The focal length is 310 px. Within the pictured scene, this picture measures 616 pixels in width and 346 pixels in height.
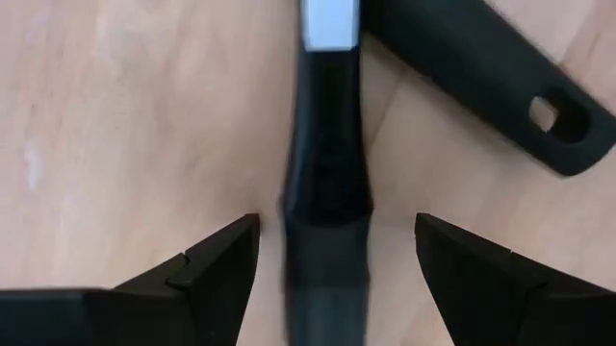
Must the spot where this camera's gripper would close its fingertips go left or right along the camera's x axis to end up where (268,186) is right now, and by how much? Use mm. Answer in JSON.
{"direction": "left", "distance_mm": 25}

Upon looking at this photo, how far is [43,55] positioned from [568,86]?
0.154 metres

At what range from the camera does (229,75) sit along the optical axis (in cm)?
9.8

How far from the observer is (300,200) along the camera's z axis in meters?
0.085

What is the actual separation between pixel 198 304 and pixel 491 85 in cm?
9.2

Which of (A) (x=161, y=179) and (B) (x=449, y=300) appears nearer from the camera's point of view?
(B) (x=449, y=300)

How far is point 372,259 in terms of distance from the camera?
0.117m

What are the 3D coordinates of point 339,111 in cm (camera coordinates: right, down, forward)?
(0.7, -1.6, 7.8)

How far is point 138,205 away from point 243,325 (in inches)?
2.39

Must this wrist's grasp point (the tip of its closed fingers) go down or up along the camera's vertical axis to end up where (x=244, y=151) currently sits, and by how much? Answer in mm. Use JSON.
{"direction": "up", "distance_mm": 27}

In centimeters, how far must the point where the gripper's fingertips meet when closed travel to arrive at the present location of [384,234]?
1.8

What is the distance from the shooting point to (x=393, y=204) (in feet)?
0.366

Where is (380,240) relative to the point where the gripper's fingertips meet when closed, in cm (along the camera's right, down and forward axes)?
(1.6, 0.5, 0.5)

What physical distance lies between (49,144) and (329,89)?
9.4 cm

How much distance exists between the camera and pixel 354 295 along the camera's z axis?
9.7cm

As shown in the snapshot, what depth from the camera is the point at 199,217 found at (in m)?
0.110

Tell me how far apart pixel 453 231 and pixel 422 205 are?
1.01 inches

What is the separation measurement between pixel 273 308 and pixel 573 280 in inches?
3.71

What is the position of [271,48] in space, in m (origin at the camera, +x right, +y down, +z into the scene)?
(-0.012, -0.040, 0.096)

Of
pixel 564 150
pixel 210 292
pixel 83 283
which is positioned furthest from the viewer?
pixel 83 283

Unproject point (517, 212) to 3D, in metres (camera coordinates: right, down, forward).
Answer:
(0.077, 0.014, 0.115)

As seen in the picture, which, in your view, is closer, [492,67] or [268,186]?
[492,67]

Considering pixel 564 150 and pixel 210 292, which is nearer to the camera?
pixel 210 292

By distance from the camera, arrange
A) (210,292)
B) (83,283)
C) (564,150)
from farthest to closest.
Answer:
(83,283)
(564,150)
(210,292)

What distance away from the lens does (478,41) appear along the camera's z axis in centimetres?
8.4

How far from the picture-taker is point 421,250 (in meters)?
0.099

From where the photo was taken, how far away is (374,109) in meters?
0.102
